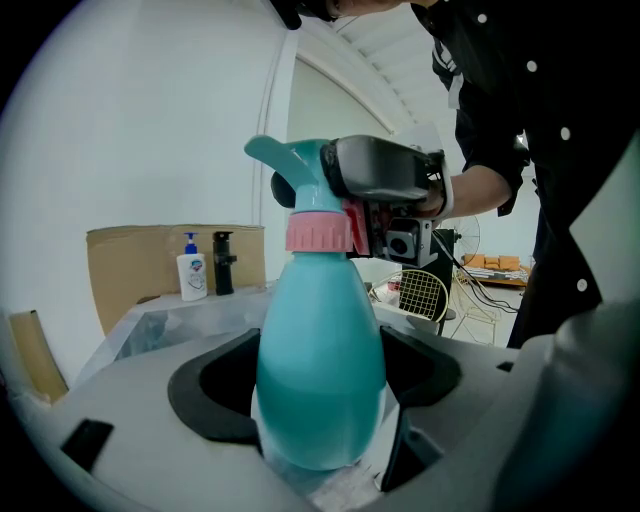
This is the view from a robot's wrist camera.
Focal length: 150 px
- What's the distance from my viewpoint to the soap dispenser at column 191, row 273 (cm)? Use a full sentence.
- The soap dispenser at column 191, row 273 sits 30.6 cm from the camera.
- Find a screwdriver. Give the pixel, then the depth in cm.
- I'd need a view that shows the screwdriver, and this one doesn't.
